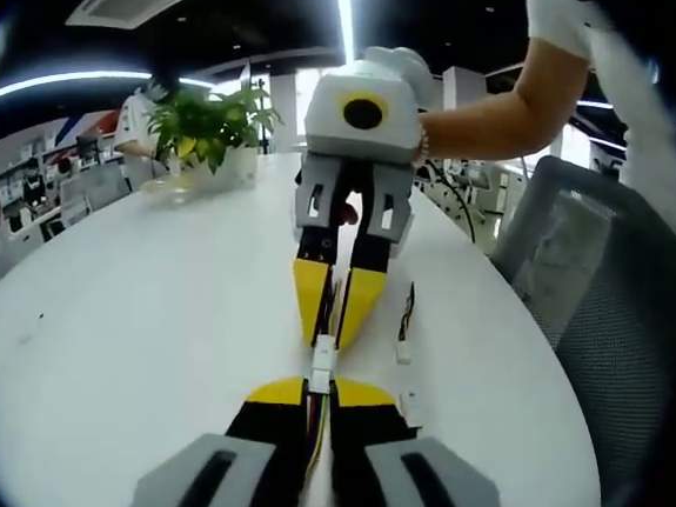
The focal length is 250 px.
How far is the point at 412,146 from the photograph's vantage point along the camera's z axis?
13.9 centimetres

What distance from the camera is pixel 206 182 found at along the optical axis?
22.89 inches

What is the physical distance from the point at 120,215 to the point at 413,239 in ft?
2.498

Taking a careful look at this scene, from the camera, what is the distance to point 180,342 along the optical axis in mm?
161

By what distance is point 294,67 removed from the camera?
3711 millimetres

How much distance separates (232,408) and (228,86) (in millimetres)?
5344

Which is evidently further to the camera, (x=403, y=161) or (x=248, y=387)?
(x=403, y=161)

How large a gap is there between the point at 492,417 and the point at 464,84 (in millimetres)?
5055

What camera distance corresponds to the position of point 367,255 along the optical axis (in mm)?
146

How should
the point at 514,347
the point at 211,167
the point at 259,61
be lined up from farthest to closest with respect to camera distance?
the point at 259,61 > the point at 211,167 > the point at 514,347

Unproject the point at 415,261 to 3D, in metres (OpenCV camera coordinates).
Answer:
(0.092, 0.009, 0.285)

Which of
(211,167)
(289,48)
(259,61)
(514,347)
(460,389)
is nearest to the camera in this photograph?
(460,389)

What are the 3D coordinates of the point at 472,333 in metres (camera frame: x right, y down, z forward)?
(0.113, 0.065, 0.179)

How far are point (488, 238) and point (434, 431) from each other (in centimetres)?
264.0

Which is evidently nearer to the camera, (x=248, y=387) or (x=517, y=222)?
(x=248, y=387)

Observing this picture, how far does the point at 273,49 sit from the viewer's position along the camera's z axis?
10.504 ft

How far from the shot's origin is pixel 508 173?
2.635 metres

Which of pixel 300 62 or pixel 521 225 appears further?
pixel 300 62

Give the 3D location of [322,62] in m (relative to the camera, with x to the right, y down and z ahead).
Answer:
(-0.231, -3.616, 3.698)

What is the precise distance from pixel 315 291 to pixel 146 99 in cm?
159.4

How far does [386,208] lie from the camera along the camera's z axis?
0.527 feet

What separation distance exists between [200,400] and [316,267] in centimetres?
11.5

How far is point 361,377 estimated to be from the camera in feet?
0.482
